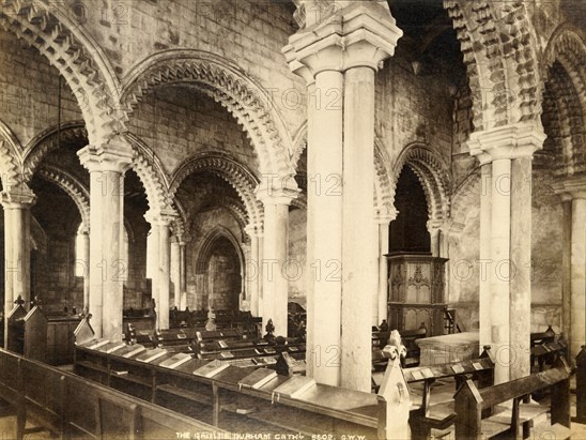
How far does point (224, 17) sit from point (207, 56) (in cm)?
103

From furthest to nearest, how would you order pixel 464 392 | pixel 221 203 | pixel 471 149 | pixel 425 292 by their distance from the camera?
1. pixel 221 203
2. pixel 425 292
3. pixel 471 149
4. pixel 464 392

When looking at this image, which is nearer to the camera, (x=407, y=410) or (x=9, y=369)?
(x=407, y=410)

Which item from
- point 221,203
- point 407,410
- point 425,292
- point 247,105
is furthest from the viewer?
point 221,203

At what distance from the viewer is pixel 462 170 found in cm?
1706

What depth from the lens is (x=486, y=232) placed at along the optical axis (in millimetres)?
7723

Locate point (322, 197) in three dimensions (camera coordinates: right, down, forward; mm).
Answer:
(283, -216, 4918)

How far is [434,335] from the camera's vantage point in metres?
12.9

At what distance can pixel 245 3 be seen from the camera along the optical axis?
11.0 metres

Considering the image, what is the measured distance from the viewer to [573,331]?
10.2 meters

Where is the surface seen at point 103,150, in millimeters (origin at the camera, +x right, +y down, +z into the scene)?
(-3130, -1146, 8492)

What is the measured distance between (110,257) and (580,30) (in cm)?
953

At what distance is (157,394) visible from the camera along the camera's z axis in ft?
18.7

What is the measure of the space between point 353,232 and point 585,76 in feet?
26.0

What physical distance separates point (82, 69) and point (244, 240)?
1570 cm

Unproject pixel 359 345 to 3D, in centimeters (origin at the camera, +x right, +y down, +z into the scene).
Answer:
(61, 115, 469)

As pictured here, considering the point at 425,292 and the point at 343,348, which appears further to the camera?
the point at 425,292

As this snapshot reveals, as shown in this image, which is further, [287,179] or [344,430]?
[287,179]

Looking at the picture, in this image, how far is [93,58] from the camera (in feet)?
27.2

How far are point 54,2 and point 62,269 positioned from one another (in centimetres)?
1552

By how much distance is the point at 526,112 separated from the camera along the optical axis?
7.33m

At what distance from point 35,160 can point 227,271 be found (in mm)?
13388

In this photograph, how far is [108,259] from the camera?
8742 mm
